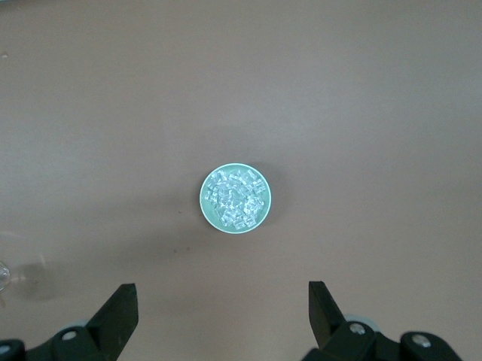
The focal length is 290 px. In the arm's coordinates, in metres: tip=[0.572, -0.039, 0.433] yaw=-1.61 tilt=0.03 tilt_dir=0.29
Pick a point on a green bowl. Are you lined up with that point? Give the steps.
Green bowl: pixel (230, 168)
Going straight down, the gripper lands at: (237, 195)
Error right in the image ~ -0.013 m
Error up in the image ~ 0.051 m
Image right, in the arm's axes = (cos(yaw), sin(yaw)) = (cos(-1.61), sin(-1.61)) = (-0.039, -0.999)
Image up, in the arm's axes = (-sin(yaw), cos(yaw)) = (0.999, -0.039)
Move = error right * image right + error up * image up = -0.013 * (-0.039, -0.999) + 0.051 * (0.999, -0.039) = (0.051, 0.011) m
Goal = tip + move = (0.572, -0.039) + (0.051, 0.011) = (0.623, -0.028) m
Distance to move = sqrt(0.051**2 + 0.011**2) = 0.052 m
Lined up (within 0.02 m)? 0.052 >= 0.02, so no
